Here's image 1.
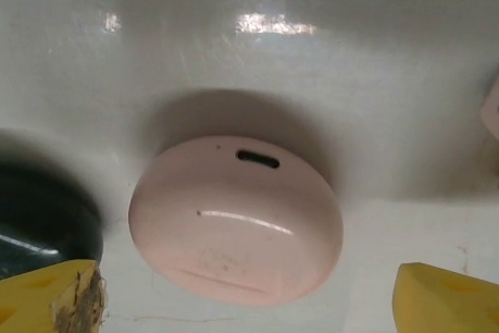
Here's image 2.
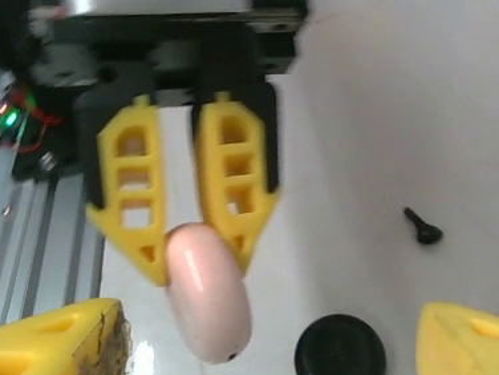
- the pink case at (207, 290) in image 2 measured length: 1.8 inches
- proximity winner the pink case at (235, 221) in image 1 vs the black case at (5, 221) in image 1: the pink case
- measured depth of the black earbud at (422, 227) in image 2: 12.9 inches
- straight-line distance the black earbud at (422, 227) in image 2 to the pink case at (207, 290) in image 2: 8.0 inches
